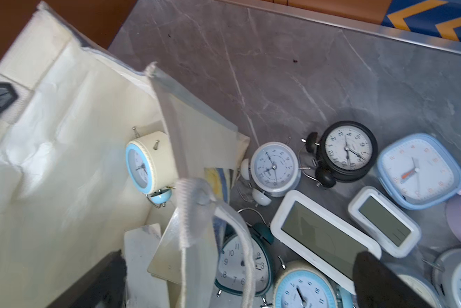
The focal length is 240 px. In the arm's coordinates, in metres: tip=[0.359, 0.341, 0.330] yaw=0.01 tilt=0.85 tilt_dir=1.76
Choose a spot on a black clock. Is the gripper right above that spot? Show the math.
Black clock: at (348, 150)
Spot straight below the gripper: (278, 239)
Gap right in the image ≈ 0.114 m
Gap up in the image ≈ 0.120 m
Image right, in the arm's axes = (cos(yaw), sin(yaw)) = (cos(0.01), sin(0.01)) = (1.000, 0.010)
Image up, in the arm's axes = (-sin(yaw), cos(yaw)) = (-0.010, 1.000)
Move = gap right * image right + gap up * image up = 0.114 * (1.000, 0.010) + 0.120 * (-0.010, 1.000) = (0.113, 0.121) m
New position = tip + move = (0.359, 0.341) + (0.113, 0.121) = (0.472, 0.462) m
Length of the move = sqrt(0.113^2 + 0.121^2) = 0.166 m
Lined up (within 0.02 m)? 0.166 >= 0.02, so no
